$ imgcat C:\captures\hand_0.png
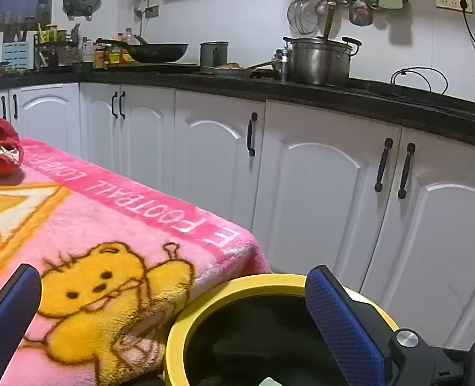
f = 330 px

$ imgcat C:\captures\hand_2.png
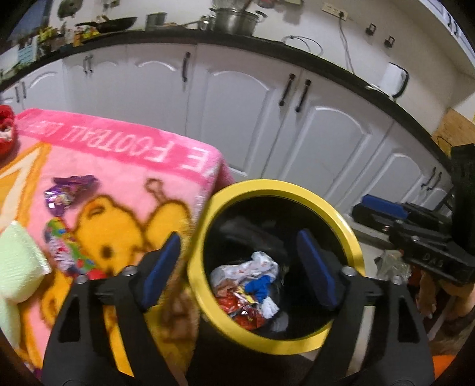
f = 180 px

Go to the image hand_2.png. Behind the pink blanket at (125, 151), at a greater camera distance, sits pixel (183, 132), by 57.3 cm.
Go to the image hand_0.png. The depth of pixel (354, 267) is 82.2 cm.
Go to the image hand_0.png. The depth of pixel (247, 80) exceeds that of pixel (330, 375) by 47.4 cm.
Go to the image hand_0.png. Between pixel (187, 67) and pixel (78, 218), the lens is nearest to pixel (78, 218).
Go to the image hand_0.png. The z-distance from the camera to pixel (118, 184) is 56.2 cm.
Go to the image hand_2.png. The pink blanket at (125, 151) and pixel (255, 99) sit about 51.9 cm from each other.
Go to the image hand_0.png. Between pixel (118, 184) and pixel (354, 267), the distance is 62.9 cm.
